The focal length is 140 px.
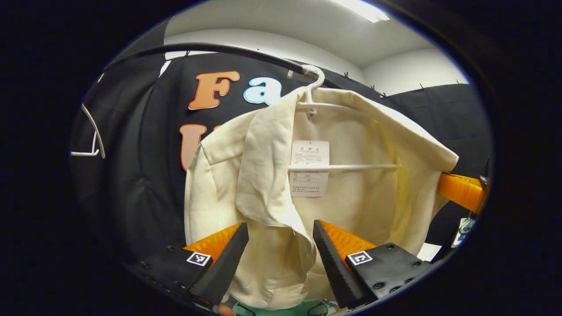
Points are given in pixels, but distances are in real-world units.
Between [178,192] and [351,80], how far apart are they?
1.569 m

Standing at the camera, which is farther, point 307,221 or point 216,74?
point 216,74

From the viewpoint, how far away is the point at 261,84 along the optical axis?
0.751 meters

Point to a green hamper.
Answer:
(282,313)

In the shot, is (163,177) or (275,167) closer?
(275,167)

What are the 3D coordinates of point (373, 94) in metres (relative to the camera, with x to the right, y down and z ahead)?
(0.826, -0.661, 0.926)

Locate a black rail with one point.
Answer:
(219, 47)

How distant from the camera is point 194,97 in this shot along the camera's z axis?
0.612 m

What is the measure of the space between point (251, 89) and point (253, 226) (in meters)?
0.797

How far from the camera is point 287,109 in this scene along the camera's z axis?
0.151 metres

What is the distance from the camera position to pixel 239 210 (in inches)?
6.71

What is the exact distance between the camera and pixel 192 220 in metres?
0.140

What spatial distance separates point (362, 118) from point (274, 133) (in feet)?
0.447

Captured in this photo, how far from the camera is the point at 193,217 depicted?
0.142 m

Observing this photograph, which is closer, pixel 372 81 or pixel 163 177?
pixel 163 177

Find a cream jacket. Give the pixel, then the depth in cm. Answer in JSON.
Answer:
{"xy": [351, 197], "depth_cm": 16.7}

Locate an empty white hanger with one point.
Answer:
(97, 138)

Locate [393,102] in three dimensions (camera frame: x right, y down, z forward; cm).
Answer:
(113.7, -65.9, 96.5)

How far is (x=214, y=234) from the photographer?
10.3 cm

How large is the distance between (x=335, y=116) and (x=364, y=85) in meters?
1.221

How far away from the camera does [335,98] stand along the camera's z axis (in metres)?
0.178
